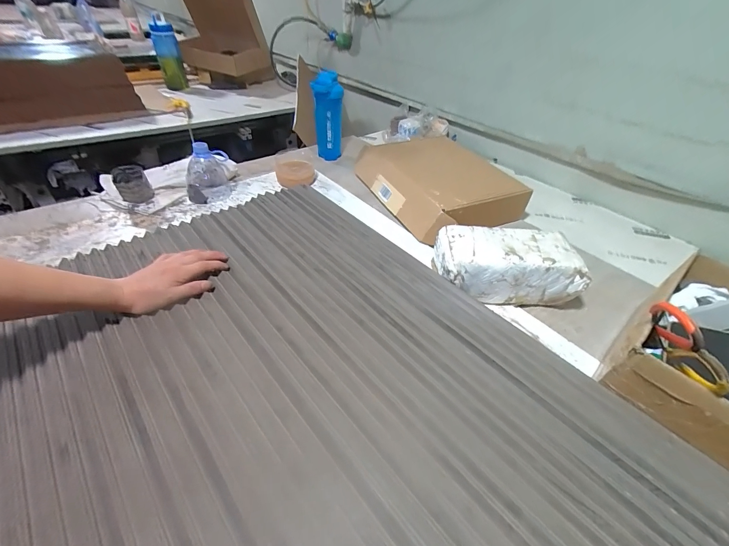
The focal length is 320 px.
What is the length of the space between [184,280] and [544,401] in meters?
0.518

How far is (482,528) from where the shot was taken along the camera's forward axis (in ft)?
0.992

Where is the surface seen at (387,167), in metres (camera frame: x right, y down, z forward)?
(0.067, -0.304, 0.930)

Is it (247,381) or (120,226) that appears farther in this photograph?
(120,226)

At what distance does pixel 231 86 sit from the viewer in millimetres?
1984

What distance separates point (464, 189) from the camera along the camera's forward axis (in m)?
0.873

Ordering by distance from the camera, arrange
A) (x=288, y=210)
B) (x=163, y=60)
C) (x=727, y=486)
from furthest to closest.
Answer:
(x=163, y=60), (x=288, y=210), (x=727, y=486)

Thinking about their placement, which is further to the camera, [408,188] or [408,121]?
[408,121]

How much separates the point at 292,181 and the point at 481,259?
56.3 cm

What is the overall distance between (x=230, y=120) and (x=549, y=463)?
68.67 inches

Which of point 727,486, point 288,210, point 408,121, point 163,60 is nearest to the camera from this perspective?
point 727,486

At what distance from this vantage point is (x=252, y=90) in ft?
5.914

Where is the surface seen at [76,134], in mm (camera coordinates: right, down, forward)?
(-1174, -565, 1316)

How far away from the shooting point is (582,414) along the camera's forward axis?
386 mm

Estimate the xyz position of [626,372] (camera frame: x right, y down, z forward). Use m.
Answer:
(0.332, 0.127, 0.408)

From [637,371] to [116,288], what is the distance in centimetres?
67.8

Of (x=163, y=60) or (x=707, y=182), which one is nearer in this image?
(x=707, y=182)

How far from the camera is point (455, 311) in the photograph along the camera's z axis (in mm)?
499

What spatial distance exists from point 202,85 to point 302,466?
2.428 metres

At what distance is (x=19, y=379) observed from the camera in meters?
0.382

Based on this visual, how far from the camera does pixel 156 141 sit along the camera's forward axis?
169.1 centimetres

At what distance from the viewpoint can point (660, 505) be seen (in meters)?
0.324

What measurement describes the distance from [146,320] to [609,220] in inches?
42.55
